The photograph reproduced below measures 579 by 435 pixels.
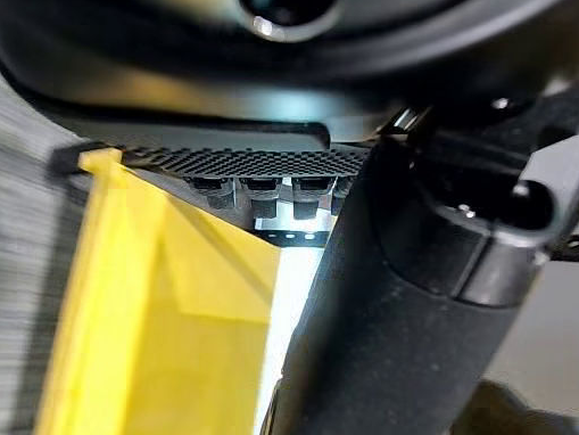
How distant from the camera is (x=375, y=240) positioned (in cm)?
6.3

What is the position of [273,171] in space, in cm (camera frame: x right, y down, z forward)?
(-0.5, -1.3, 10.1)

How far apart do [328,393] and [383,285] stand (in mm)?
29

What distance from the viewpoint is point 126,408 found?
1.635ft

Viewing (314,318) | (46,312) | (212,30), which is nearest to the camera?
(212,30)

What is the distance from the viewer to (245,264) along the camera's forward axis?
70.5 centimetres

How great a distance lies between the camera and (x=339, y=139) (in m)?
0.068

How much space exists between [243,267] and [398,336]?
65.2cm

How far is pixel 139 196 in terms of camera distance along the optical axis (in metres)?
0.515

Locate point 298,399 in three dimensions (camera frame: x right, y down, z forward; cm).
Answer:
(0.2, 4.3, 7.9)

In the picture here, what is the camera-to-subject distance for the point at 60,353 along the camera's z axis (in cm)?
46.5

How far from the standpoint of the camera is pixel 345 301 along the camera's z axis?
0.068 m

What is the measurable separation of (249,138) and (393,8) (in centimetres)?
3.3

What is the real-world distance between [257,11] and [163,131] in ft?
0.096

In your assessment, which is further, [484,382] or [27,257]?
[27,257]

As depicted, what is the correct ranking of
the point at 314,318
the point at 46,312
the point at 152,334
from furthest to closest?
1. the point at 46,312
2. the point at 152,334
3. the point at 314,318

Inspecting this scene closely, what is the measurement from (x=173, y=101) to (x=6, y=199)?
65.5 centimetres

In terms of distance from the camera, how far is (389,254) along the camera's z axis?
6.2 centimetres

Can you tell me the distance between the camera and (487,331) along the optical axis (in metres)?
0.063

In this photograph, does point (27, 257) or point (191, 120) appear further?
point (27, 257)

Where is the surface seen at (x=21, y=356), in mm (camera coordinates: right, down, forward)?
(-459, 238, 571)

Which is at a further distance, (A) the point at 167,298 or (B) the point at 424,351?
(A) the point at 167,298

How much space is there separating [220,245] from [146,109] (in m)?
0.597
